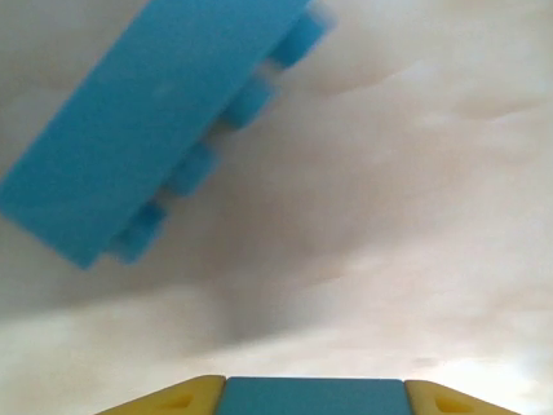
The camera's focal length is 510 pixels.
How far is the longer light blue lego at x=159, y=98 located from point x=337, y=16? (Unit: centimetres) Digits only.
5.3

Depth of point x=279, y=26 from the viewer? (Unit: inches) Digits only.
3.3

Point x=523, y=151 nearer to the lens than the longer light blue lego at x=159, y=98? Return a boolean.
false

